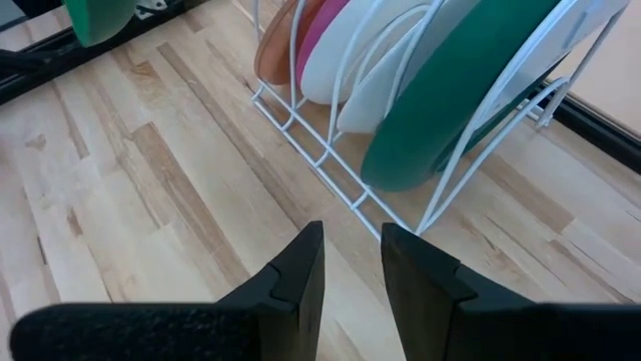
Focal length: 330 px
What is the rack at pixel (x=559, y=85)'s position relative to the fingertips, in the tool frame, in centimeters? Answer in JSON. Use signs: + is right and up and forward.
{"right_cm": 22, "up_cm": 3, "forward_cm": 24}
How far does the hand have to reach forward to get level with the green plate at pixel (x=422, y=126), in centimeters? Answer in JSON.
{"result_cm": 11}
need to line the fingers up with the green plate at pixel (x=422, y=126), which way, left or right? Answer in JSON.
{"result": "right"}
